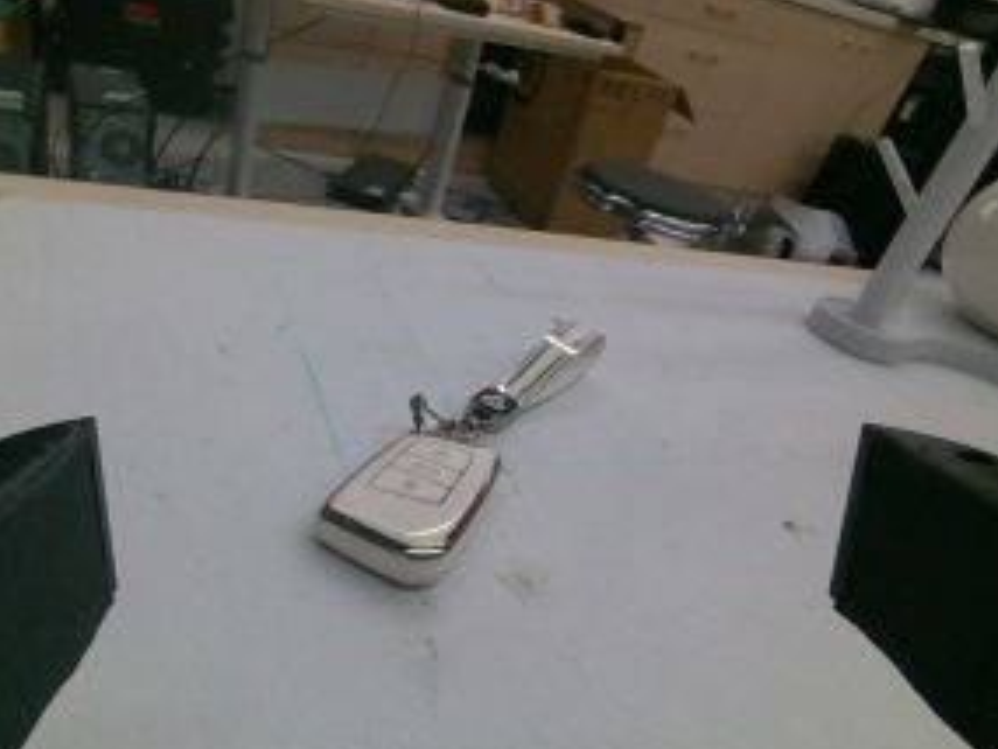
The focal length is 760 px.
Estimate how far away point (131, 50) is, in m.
2.445
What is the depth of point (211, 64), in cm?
252.6
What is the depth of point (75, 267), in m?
0.334
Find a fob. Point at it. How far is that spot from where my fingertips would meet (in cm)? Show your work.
Where the fingertips would meet: at (461, 459), depth ≈ 11.4 cm
Fob: at (397, 516), depth ≈ 22.2 cm
Forward = object depth − fingertip depth = 22.2 − 11.4 = 10.8 cm
Right of the fingertips ≈ -0.9 cm
Down from the fingertips ≈ 2.4 cm
Straight-line distance = √(forward² + right² + down²) = √(10.8² + (-0.9)² + 2.4²) = 11.1 cm
